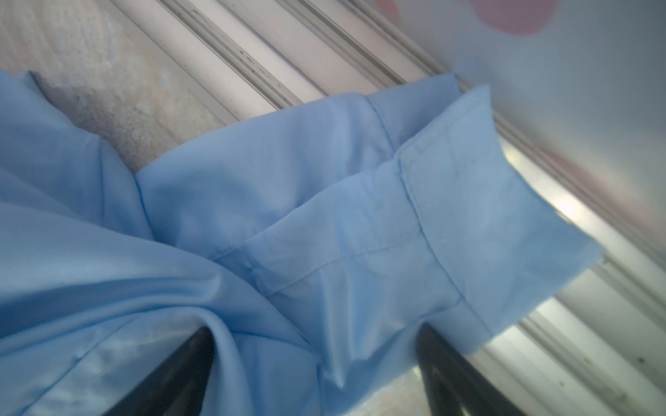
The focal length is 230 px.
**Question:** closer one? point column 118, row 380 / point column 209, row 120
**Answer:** That's point column 118, row 380.

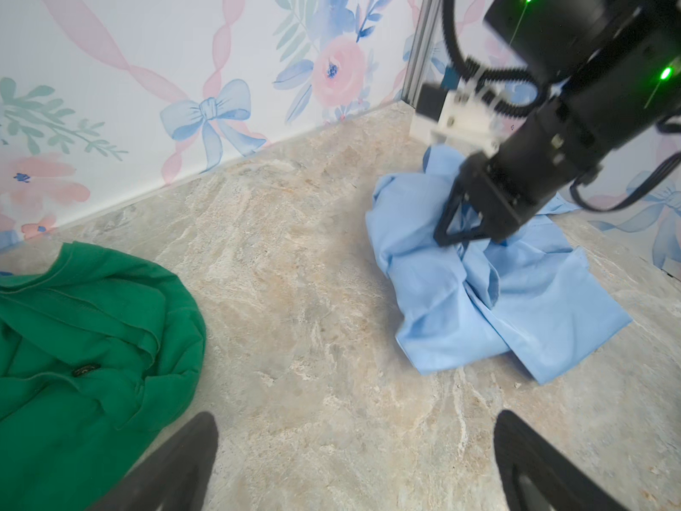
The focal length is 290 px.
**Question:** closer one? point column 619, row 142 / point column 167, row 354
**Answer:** That's point column 619, row 142.

